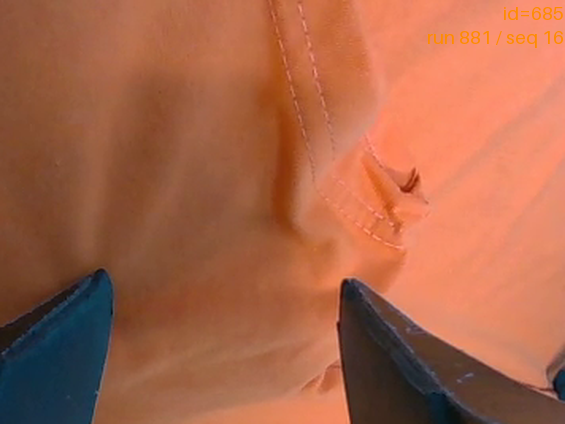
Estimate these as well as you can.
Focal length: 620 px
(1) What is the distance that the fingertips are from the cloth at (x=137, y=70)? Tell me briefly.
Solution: Close to 5.5 cm.
